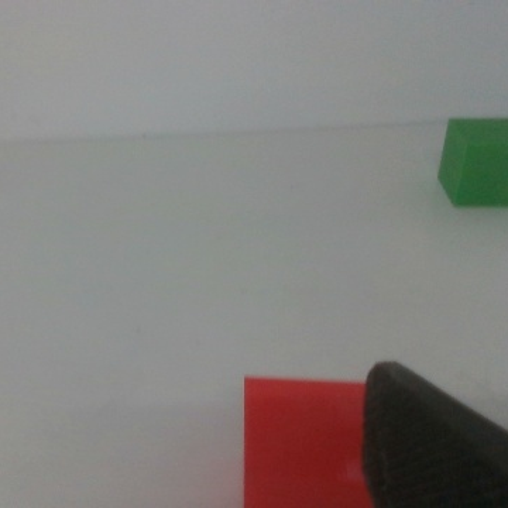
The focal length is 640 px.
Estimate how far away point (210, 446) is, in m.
0.306
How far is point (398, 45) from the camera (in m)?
0.590
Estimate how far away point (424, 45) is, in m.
0.589
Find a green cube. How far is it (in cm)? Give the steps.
Location: (491, 148)
Endpoints: (489, 119), (489, 205)
Size in the image = 205 - 119 = 86 px
Real size ≈ 6.7 cm
Distance = focal length * real size / size in the image = 640 * 6.7 / 86 = 49.9 cm
